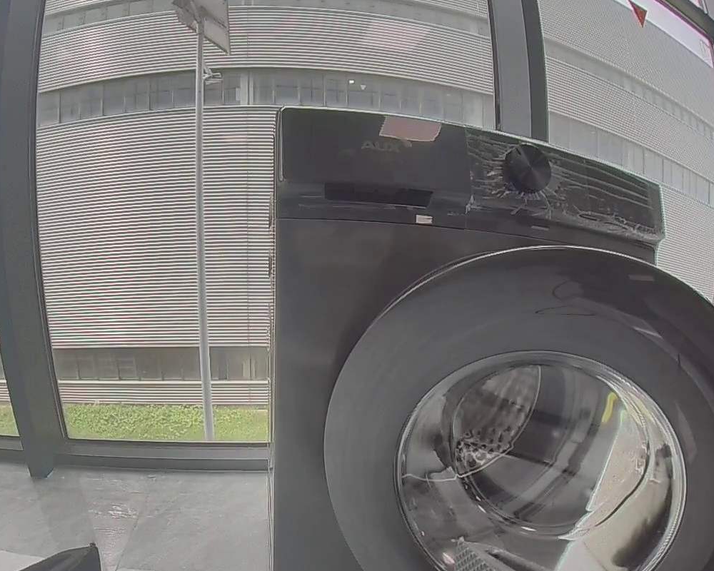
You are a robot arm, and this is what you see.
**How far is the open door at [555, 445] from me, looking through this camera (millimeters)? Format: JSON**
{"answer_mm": 534}

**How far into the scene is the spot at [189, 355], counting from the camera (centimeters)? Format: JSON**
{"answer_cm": 100.9}

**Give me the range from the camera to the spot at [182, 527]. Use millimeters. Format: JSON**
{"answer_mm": 717}

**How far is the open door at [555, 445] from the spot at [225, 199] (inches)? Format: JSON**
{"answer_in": 37.3}

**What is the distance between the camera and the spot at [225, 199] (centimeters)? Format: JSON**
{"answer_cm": 99.2}

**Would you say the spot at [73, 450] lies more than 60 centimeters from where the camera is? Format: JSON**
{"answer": true}

